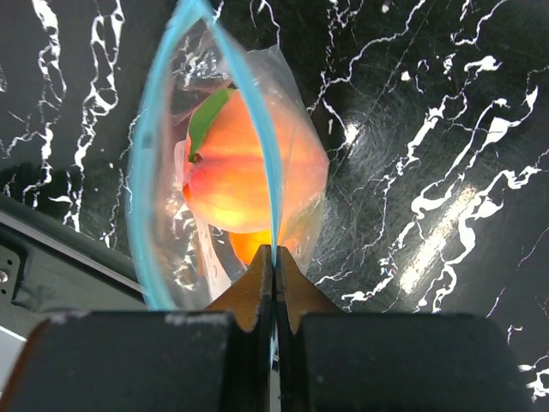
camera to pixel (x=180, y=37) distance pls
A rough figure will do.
About 0.26 meters.

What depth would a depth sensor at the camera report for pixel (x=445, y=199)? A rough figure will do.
About 0.27 meters.

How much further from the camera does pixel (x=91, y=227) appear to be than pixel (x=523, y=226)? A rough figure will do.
About 0.06 meters.

